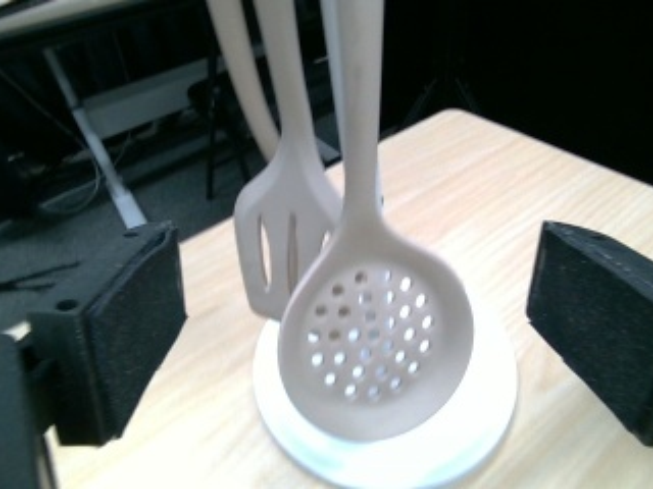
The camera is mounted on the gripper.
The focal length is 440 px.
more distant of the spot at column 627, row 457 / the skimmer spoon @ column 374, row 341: The spot at column 627, row 457.
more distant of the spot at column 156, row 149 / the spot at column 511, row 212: The spot at column 156, row 149.
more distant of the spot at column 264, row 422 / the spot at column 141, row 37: The spot at column 141, row 37.
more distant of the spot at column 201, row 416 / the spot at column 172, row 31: The spot at column 172, row 31.
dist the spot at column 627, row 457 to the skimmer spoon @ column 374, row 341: 23.0 cm.
